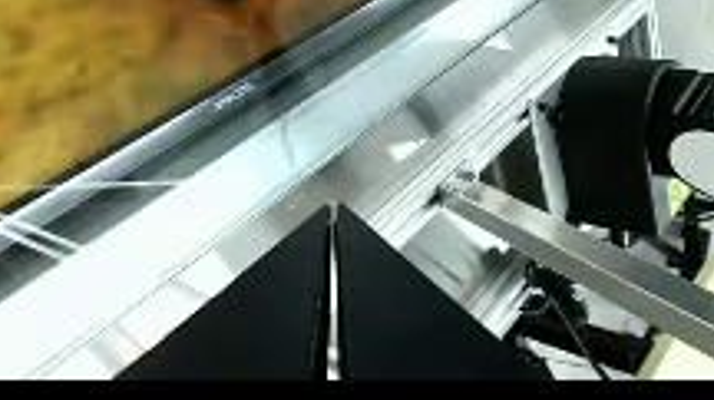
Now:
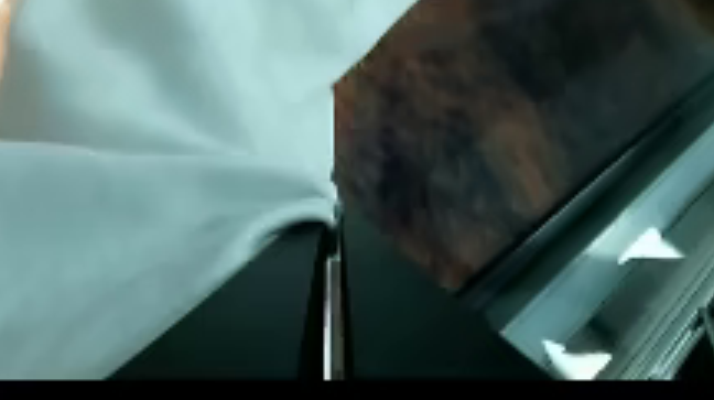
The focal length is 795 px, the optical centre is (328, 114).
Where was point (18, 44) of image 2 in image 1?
out of view
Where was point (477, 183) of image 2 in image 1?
out of view
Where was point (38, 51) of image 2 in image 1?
out of view
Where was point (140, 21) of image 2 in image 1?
out of view
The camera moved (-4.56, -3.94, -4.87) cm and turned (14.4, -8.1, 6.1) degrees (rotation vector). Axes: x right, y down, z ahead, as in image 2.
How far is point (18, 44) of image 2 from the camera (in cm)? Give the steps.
Same point in image 1: out of view, so can't triangulate
Depth by eye ≈ 33.4 cm
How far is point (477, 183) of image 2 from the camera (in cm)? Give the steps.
Same point in image 1: out of view, so can't triangulate
Depth by eye ≈ 51.7 cm
